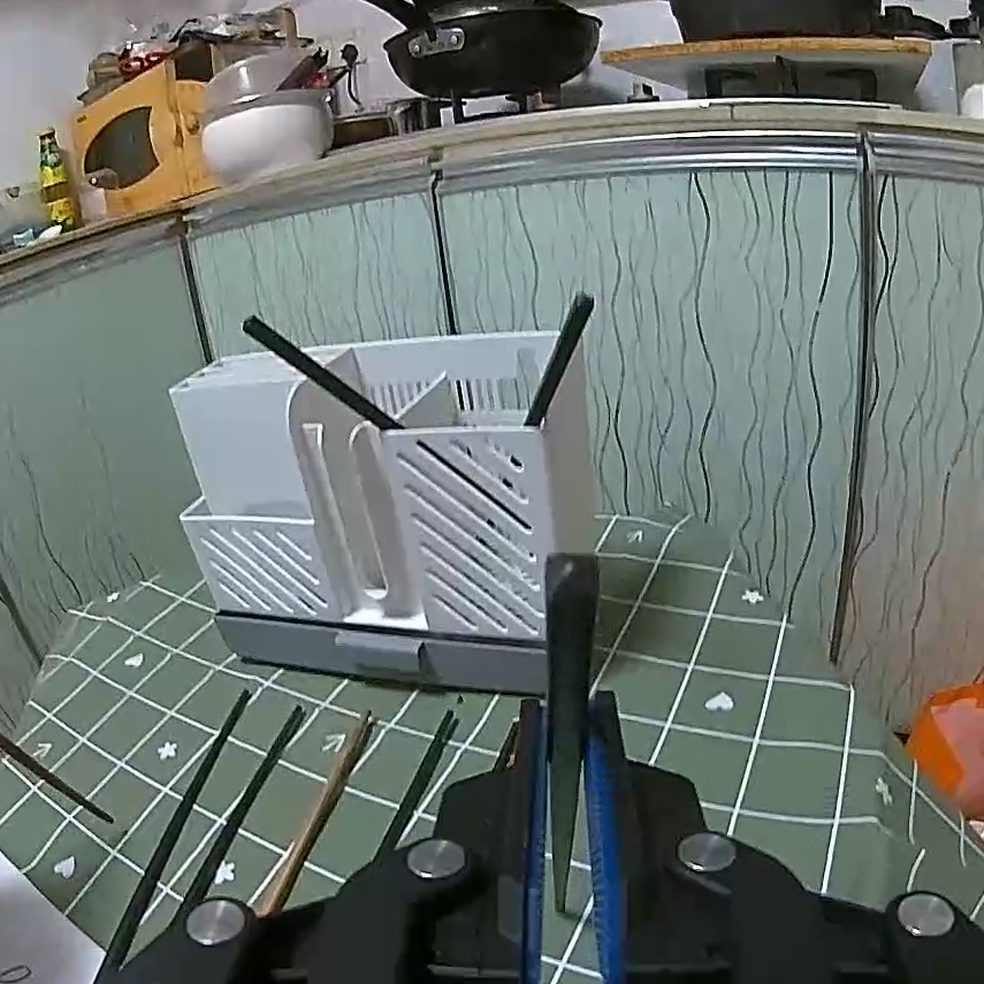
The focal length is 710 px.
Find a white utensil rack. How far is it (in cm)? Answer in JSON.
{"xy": [414, 540], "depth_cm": 35.5}
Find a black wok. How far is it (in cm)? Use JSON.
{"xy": [510, 46], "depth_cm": 77.1}
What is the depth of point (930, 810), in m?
0.307
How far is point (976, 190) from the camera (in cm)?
47.2
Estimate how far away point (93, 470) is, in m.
0.809
